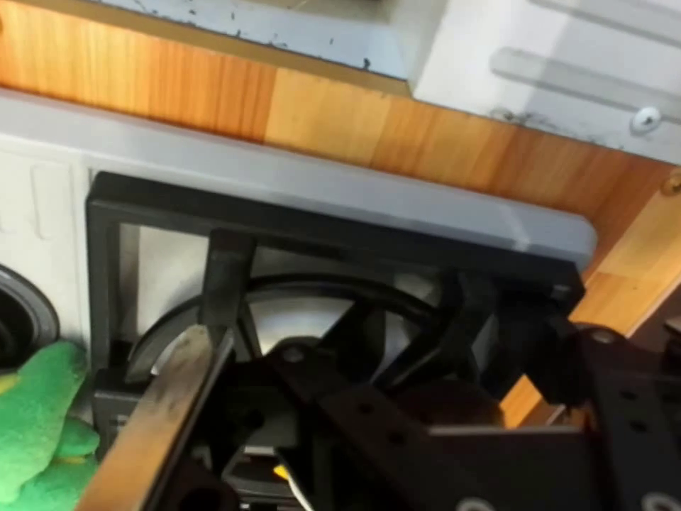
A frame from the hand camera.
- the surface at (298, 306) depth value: 16 cm.
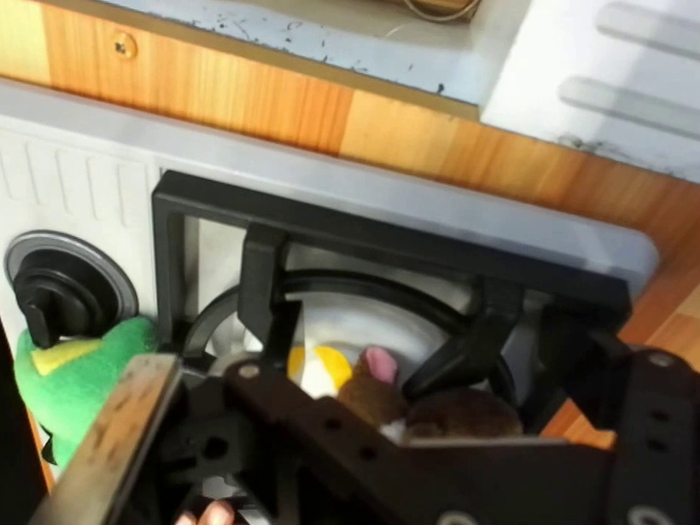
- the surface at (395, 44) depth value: 18 cm.
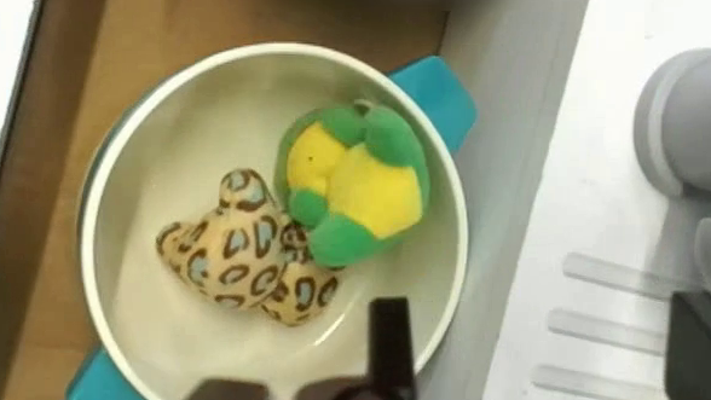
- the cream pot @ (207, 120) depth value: 29 cm.
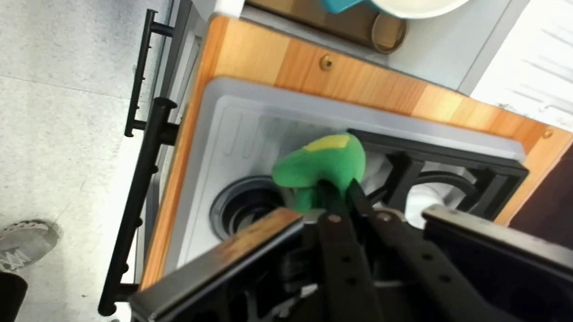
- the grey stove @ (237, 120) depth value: 17 cm.
